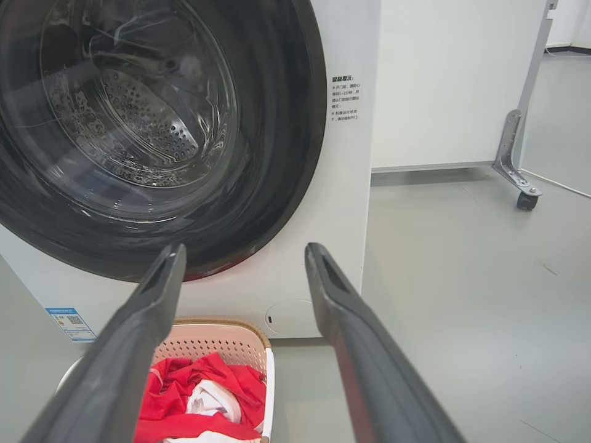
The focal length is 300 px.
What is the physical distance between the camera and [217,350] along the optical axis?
48.8 centimetres

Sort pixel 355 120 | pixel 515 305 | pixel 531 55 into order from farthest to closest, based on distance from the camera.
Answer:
pixel 531 55 → pixel 515 305 → pixel 355 120

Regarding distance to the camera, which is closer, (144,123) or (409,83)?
(144,123)

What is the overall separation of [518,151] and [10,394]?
1.505 metres

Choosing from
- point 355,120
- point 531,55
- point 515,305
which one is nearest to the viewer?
point 355,120

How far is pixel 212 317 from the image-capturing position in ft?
1.526

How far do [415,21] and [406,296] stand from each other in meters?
0.690

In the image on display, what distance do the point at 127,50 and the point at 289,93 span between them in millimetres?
205

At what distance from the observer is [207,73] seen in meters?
0.365

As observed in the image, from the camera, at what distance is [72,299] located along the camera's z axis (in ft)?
1.609

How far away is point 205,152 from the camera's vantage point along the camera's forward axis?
16.34 inches

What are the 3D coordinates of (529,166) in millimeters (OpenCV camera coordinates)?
(811, -189, 1161)

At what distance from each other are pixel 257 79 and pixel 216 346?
15.82 inches

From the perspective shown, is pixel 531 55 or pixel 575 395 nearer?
pixel 575 395

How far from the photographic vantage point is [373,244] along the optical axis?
85.9 cm

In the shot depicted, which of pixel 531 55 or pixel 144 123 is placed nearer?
pixel 144 123

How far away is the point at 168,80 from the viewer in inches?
14.79

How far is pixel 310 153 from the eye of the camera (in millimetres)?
371

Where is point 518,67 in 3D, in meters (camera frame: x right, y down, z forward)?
(0.609, -0.423, 0.925)

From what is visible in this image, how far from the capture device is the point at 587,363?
0.540 m

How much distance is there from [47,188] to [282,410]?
0.504 metres

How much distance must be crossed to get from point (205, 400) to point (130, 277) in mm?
219

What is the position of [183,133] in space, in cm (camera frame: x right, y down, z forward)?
(-15.5, -12.1, 41.2)
